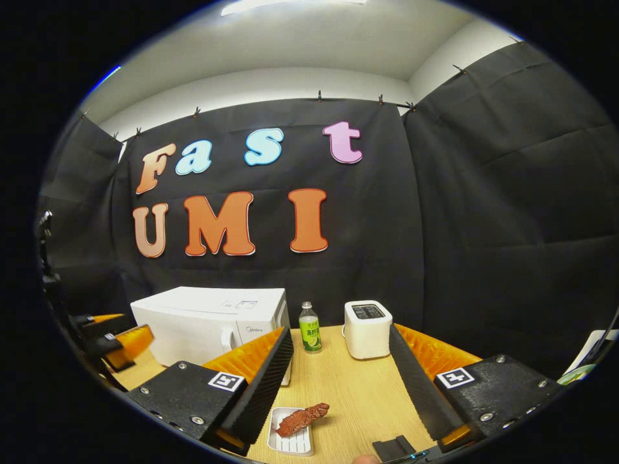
Operator: Using depth, how far is pixel x=268, y=185 from pixel x=198, y=316?
Options: 33.3 centimetres | 67.1 centimetres | 95.2 centimetres | 47.3 centimetres
Robot: 67.1 centimetres
Operator: Does pixel x=198, y=316 sit beyond the 50 centimetres mark from the camera?
Options: No | Yes
Robot: No
Operator: distance camera pixel x=411, y=157
Options: 46.5 centimetres | 66.5 centimetres | 95.0 centimetres | 32.5 centimetres
Robot: 95.0 centimetres
Operator: Check which of pixel x=509, y=228 and pixel x=470, y=305 is farther from the camera.
Options: pixel x=470, y=305 | pixel x=509, y=228
Robot: pixel x=470, y=305
